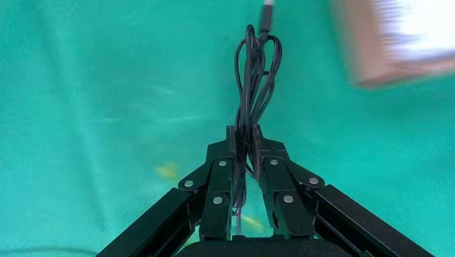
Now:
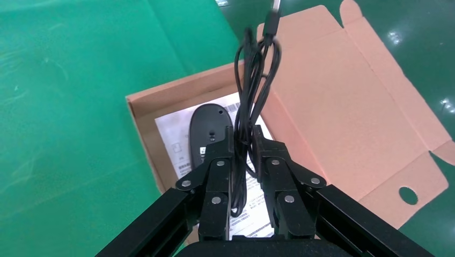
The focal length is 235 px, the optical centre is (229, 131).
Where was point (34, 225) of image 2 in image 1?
out of view
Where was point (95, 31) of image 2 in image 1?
out of view
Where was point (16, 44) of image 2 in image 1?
out of view
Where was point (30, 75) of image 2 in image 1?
out of view
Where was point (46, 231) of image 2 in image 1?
out of view
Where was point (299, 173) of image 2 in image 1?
on the gripper
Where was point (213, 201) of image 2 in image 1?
on the gripper
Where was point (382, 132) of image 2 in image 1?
out of view
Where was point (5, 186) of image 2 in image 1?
out of view
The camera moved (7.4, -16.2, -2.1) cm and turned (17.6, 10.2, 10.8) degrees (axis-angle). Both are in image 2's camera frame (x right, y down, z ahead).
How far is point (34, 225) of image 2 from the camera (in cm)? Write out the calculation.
Same point in image 1: out of view, so can't triangulate
Estimated depth ~ 24.8 cm
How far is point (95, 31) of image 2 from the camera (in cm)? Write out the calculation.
Same point in image 1: out of view, so can't triangulate
Estimated depth ~ 34.5 cm
